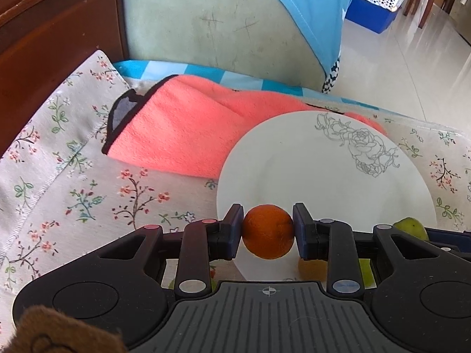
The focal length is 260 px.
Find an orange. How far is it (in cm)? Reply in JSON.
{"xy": [268, 236], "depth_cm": 12.8}
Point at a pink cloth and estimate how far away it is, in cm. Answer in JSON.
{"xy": [186, 129], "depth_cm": 22.9}
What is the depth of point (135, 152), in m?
0.209
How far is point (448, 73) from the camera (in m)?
1.389
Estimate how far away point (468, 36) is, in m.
2.220
